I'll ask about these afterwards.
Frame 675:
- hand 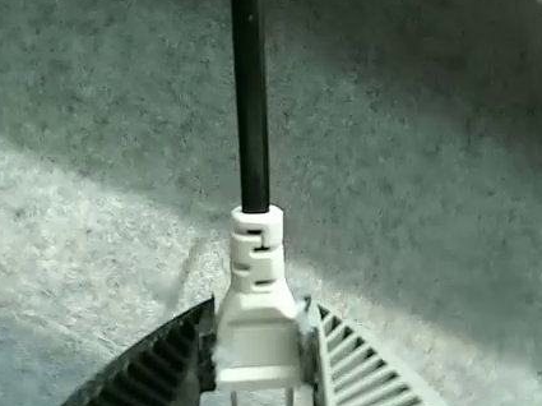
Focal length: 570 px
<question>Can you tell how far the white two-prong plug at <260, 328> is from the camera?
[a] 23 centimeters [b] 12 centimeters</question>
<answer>b</answer>
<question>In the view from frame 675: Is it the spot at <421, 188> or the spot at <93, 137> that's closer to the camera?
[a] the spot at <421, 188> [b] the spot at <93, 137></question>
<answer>b</answer>
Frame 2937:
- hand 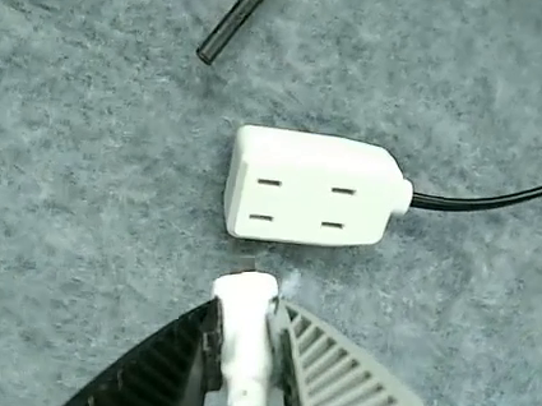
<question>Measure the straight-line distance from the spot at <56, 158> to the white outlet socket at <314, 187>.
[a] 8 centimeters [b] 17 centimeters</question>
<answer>a</answer>
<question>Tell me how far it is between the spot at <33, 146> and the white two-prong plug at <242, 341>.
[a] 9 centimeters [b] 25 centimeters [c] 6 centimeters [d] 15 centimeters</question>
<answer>a</answer>
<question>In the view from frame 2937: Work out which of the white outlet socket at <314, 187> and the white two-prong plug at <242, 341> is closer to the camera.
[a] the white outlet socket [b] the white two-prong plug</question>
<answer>b</answer>
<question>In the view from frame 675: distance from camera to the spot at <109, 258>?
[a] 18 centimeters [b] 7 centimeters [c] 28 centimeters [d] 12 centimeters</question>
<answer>c</answer>
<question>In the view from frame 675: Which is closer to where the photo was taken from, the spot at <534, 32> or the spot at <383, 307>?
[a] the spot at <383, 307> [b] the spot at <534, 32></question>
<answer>a</answer>
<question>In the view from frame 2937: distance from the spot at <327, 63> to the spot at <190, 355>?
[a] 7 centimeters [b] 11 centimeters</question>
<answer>b</answer>
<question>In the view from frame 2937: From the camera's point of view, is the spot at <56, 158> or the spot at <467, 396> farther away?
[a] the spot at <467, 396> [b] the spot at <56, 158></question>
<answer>a</answer>
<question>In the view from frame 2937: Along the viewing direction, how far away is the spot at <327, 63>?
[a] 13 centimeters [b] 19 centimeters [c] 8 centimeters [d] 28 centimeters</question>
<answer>b</answer>
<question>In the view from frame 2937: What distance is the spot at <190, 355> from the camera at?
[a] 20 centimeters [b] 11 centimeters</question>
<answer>b</answer>
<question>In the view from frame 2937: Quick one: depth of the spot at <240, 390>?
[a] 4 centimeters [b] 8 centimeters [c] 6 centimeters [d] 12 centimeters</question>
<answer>d</answer>
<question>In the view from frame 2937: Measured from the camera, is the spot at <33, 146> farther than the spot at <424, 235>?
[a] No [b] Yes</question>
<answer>a</answer>
